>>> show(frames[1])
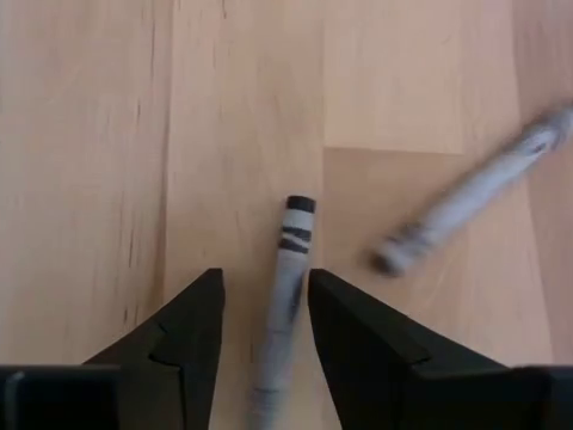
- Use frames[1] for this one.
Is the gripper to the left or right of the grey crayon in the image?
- Left.
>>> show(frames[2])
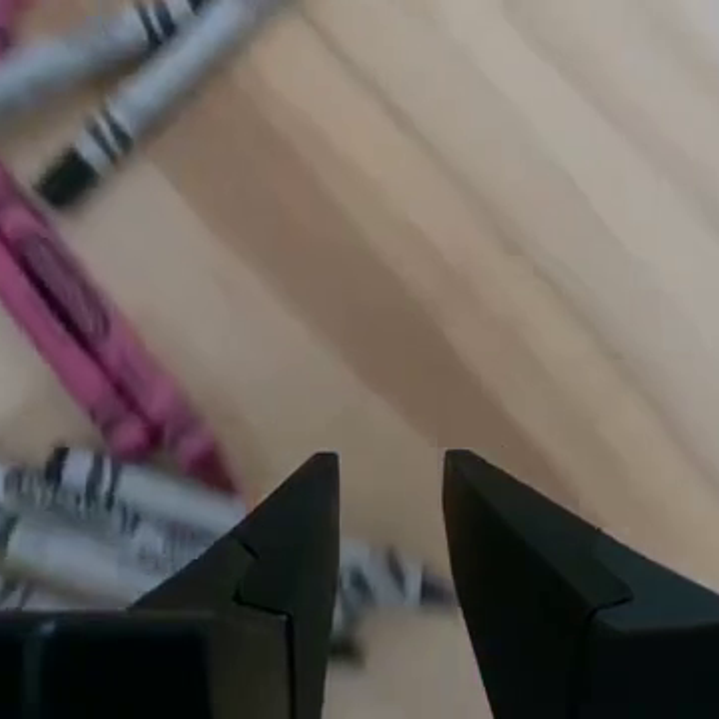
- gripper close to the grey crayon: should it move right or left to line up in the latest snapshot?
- Left.
